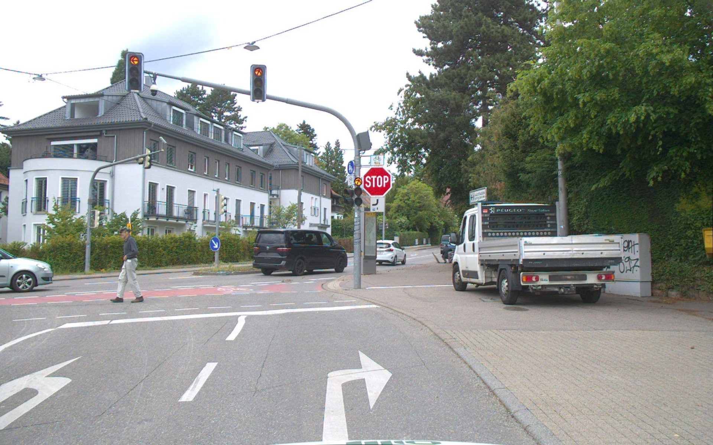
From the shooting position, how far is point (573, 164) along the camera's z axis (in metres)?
16.5

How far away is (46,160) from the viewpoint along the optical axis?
137 feet

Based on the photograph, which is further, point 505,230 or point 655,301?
point 505,230

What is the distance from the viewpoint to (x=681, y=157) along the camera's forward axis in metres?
12.3

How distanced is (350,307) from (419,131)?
15.2m

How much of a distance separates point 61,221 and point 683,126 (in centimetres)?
3656

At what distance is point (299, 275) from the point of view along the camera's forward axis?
2387 centimetres

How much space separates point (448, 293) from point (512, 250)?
3349 millimetres

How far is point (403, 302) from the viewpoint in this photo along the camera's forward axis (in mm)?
13256

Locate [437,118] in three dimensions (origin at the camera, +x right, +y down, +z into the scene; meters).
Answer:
(3.59, -4.61, 28.73)

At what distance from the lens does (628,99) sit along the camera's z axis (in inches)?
552

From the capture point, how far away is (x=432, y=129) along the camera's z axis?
26623mm

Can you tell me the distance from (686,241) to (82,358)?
40.5 ft

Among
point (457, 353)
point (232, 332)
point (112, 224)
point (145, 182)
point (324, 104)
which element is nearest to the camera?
point (457, 353)

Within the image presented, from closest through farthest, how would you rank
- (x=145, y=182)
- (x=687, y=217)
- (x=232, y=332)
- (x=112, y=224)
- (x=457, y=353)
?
(x=457, y=353) < (x=232, y=332) < (x=687, y=217) < (x=112, y=224) < (x=145, y=182)

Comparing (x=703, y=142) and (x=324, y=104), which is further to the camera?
(x=324, y=104)

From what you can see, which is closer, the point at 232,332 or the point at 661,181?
the point at 232,332

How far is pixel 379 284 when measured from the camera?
18529 millimetres

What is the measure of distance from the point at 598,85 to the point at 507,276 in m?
4.42

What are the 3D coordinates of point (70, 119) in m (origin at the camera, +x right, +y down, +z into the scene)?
(-22.33, -7.21, 45.79)

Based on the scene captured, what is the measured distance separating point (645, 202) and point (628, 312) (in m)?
4.37

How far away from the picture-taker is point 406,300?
1364 centimetres

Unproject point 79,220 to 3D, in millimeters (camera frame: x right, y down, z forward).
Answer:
(-18197, 83, 38575)
